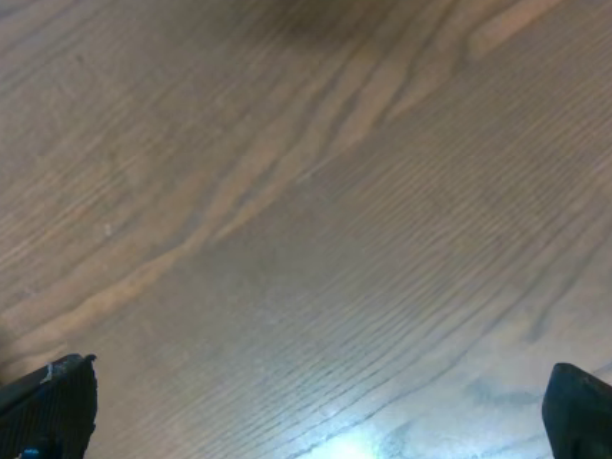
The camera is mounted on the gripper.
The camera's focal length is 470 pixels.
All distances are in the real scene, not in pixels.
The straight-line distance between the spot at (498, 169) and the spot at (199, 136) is 21.4cm.
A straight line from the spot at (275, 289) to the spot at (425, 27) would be 21.3cm long.
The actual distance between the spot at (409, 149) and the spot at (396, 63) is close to 6.1cm.
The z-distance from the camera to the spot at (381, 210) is 32.5cm.
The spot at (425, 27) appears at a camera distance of 32.1cm.
